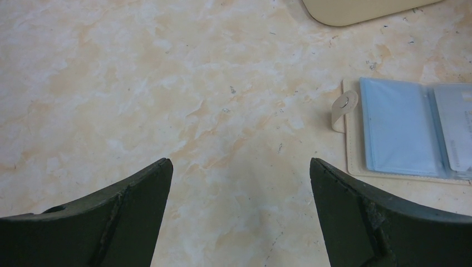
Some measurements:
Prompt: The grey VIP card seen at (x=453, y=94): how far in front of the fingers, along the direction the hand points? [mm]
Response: Around 96mm

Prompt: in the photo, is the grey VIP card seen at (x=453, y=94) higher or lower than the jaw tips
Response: Higher

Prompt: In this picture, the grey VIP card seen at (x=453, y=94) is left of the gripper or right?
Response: Right

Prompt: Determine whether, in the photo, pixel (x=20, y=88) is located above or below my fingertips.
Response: Above

